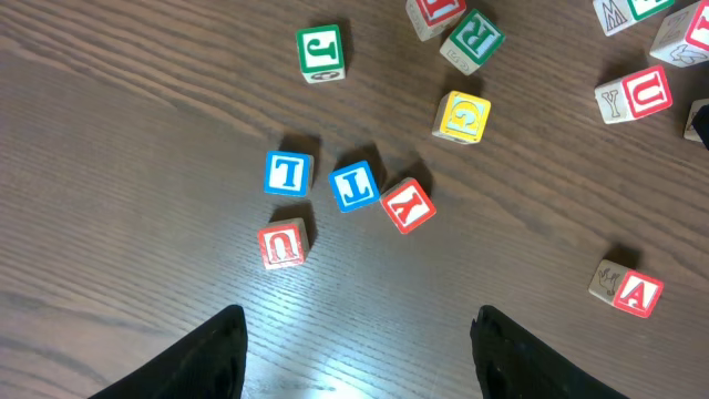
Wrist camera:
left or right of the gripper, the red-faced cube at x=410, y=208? right
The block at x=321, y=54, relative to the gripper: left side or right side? left
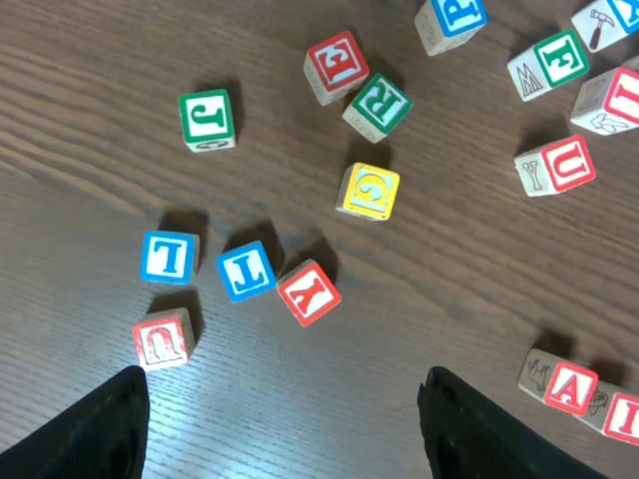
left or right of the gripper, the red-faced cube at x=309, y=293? right
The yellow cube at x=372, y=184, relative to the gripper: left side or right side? right
